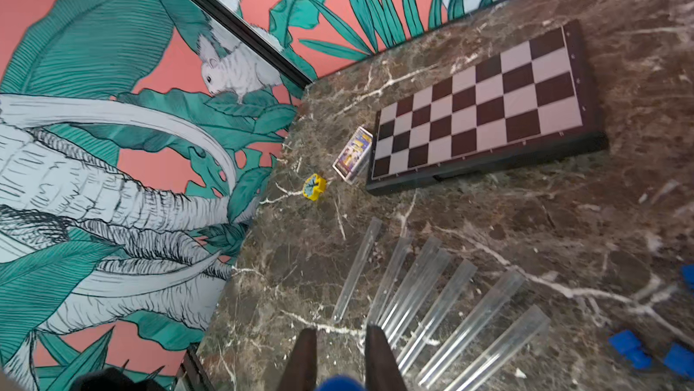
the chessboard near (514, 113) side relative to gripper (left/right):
right
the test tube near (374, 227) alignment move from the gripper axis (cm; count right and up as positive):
5, -18
